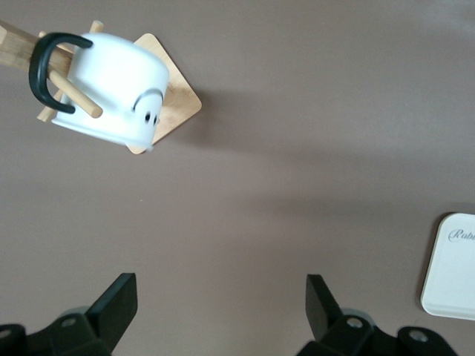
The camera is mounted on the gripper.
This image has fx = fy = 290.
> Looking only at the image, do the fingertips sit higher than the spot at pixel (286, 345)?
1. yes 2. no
1.
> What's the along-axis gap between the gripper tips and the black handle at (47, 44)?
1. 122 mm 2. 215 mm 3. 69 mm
3.
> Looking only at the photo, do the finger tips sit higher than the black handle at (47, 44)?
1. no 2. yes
1.
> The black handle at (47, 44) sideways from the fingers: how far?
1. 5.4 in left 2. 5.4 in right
1.
